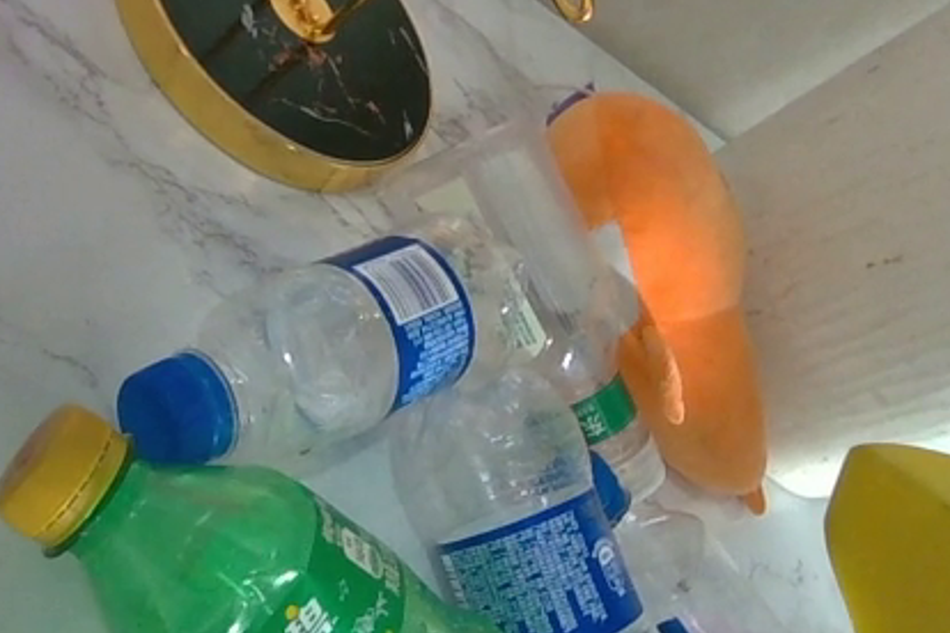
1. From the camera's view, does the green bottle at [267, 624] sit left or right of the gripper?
left
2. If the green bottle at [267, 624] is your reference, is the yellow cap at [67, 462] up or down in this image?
up
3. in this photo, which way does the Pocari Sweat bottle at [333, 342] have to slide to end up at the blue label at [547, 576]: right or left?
right
